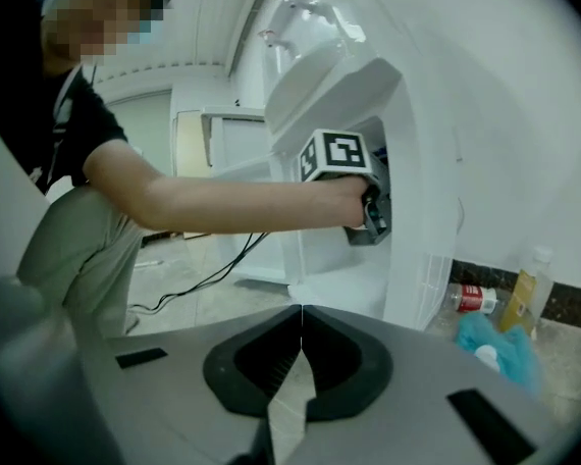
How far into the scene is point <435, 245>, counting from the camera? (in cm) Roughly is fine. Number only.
13

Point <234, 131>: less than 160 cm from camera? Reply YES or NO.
YES

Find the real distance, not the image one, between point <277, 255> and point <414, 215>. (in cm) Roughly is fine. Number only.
37

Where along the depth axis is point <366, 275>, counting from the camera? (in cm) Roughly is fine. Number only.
36

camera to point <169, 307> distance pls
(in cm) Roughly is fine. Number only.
41

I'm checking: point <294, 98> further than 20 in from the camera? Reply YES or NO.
NO

